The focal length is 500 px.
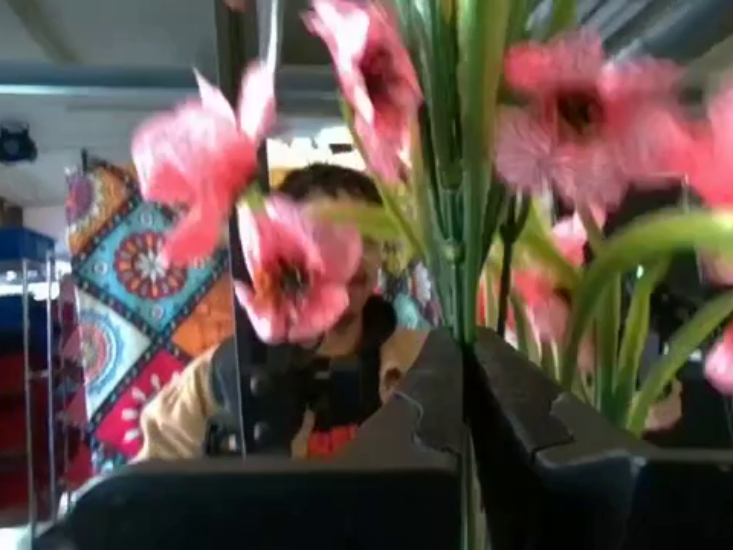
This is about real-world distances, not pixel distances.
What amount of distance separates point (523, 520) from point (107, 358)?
2130 mm

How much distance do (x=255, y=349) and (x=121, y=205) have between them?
82.04 inches

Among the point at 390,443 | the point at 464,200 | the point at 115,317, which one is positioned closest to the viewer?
the point at 390,443

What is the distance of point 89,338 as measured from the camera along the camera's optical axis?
1.939 meters

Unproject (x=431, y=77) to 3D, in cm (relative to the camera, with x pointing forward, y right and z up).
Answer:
(10.0, 1.3, 4.0)

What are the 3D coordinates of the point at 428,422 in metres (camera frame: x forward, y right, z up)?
(0.065, 0.008, -0.019)

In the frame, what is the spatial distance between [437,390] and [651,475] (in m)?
0.040

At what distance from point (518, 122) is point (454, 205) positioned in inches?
0.97

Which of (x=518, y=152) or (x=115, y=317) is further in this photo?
(x=115, y=317)

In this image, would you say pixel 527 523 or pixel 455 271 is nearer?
pixel 527 523

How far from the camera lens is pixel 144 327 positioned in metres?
1.971

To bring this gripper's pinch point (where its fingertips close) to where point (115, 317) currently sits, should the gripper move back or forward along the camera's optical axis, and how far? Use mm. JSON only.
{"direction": "forward", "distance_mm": 1859}

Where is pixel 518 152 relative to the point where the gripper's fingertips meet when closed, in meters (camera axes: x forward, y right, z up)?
(0.003, 0.016, 0.047)

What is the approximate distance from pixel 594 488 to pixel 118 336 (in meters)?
2.148

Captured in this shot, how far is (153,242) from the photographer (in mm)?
2052

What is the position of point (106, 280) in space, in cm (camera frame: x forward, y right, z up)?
(199.5, -100.7, -2.1)

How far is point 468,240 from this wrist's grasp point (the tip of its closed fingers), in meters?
0.026

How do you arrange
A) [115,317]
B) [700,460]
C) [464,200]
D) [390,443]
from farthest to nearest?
[115,317]
[464,200]
[390,443]
[700,460]

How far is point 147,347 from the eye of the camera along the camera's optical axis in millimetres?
1956

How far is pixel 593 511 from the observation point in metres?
0.045

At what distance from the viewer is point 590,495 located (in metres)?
0.045

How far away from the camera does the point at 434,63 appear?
99 millimetres

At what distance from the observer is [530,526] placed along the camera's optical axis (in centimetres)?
6.2

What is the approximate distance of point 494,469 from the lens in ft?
0.255

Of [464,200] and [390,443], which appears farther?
[464,200]
